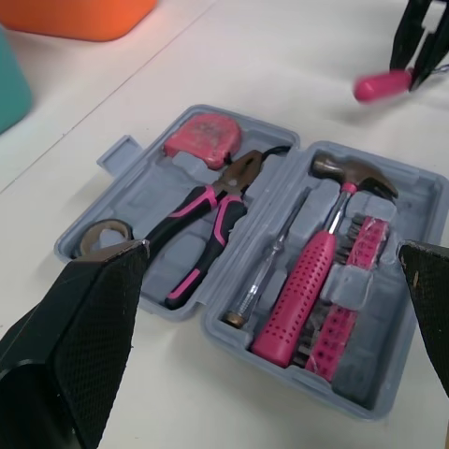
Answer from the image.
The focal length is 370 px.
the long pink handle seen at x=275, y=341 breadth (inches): 0.9
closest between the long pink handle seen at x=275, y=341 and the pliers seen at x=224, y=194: long pink handle
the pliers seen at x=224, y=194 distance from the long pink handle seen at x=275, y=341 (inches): 5.0
